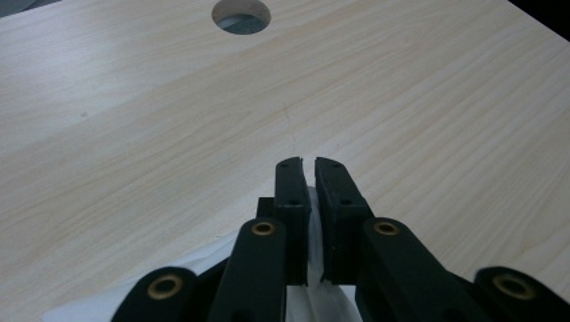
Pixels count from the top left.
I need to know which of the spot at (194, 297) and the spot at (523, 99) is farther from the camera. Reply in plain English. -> Of the spot at (194, 297) and the spot at (523, 99), the one sitting further away is the spot at (523, 99).
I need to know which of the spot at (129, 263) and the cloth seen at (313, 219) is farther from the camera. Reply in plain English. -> Of the spot at (129, 263) and the cloth seen at (313, 219), the one sitting further away is the spot at (129, 263).
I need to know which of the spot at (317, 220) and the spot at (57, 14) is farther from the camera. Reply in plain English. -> Of the spot at (317, 220) and the spot at (57, 14), the one sitting further away is the spot at (57, 14).
